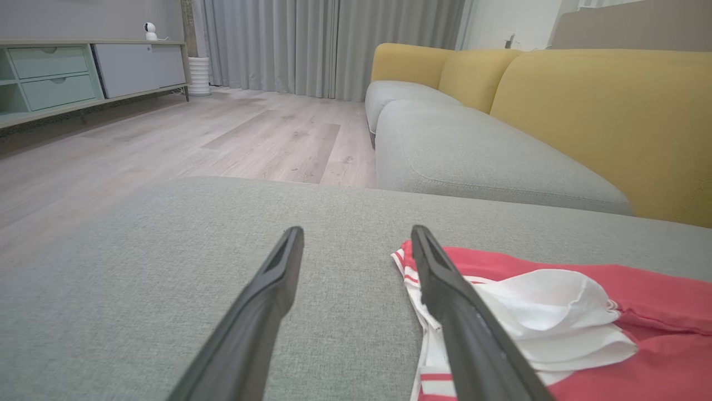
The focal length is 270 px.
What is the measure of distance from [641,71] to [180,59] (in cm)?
296.0

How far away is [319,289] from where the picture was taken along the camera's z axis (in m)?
0.222

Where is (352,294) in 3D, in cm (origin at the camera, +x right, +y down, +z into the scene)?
(-0.2, 6.7, 22.1)

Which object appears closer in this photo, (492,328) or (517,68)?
(492,328)

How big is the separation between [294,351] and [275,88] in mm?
3812

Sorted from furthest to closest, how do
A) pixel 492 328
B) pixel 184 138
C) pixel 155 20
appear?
pixel 155 20 → pixel 184 138 → pixel 492 328

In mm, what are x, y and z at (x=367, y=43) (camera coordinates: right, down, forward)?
(145, -1989, 3177)

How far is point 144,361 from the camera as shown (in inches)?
6.45

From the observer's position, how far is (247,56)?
3.290 meters

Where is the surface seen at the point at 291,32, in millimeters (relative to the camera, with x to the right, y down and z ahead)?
(-757, -2118, 3148)

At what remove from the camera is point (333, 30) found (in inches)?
123.05

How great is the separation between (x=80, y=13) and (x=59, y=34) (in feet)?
0.786

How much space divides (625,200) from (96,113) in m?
2.928

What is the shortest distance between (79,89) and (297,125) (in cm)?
130.2

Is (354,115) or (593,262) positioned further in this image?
(354,115)

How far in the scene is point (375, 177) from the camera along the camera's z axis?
1.392 metres

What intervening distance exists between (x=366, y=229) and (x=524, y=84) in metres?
1.324

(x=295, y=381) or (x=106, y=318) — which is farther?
(x=106, y=318)

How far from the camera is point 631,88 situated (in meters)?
0.693

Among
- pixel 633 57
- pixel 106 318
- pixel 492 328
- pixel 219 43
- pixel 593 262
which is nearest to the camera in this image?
pixel 492 328

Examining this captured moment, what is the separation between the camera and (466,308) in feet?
0.225

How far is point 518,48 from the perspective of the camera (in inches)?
71.56

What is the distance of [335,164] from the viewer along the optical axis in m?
1.497
